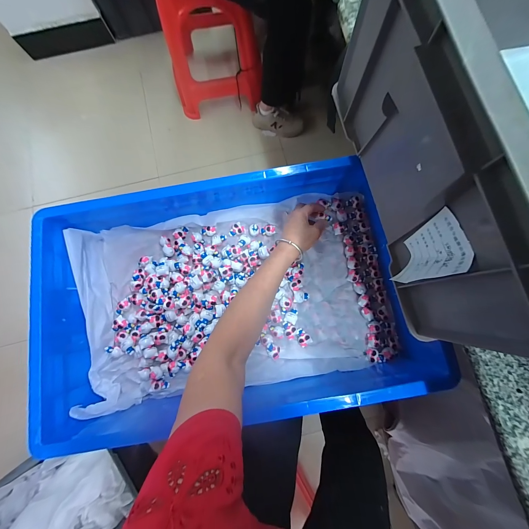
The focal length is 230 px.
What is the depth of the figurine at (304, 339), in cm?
47.2
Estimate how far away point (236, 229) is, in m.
0.51
